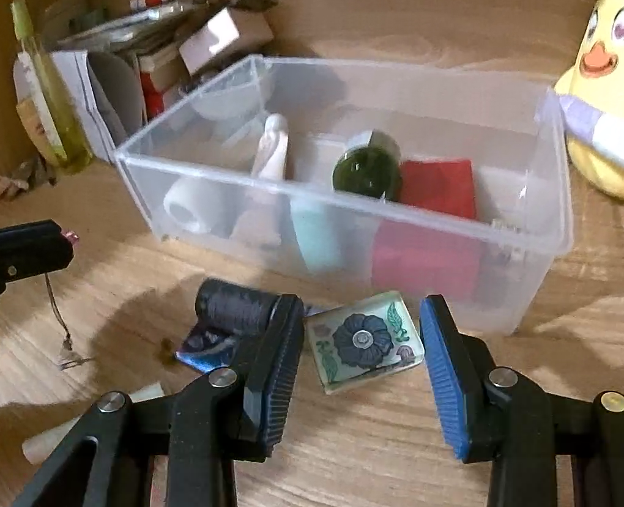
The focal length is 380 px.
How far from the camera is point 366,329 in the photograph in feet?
0.39

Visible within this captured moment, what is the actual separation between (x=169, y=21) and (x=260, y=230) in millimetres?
254

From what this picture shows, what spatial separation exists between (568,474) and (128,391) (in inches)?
8.93

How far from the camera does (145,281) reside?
0.24 metres

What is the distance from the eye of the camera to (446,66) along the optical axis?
0.32 metres

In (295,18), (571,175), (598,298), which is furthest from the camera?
(295,18)

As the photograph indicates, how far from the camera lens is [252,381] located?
79 mm

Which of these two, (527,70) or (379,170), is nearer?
(379,170)

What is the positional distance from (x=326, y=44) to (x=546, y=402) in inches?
15.00

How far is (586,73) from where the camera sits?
0.18 meters

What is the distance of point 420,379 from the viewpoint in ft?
0.56

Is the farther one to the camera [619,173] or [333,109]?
[333,109]

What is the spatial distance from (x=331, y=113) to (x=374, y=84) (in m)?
0.05

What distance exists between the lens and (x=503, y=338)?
0.17 metres

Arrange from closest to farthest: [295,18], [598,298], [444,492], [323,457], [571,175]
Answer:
[444,492] → [323,457] → [598,298] → [571,175] → [295,18]

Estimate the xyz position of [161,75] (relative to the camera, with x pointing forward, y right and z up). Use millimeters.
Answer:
(337, -160, 177)

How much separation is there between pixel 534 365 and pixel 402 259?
0.292ft

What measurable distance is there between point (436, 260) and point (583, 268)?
119mm

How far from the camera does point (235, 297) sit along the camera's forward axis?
19.0cm

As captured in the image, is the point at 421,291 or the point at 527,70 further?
the point at 527,70

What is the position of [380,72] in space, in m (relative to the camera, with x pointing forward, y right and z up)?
(0.257, 0.050, 0.135)

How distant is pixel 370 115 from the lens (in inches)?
11.43

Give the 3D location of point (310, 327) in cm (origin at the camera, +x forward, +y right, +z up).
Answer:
(12.5, -0.1, -2.5)
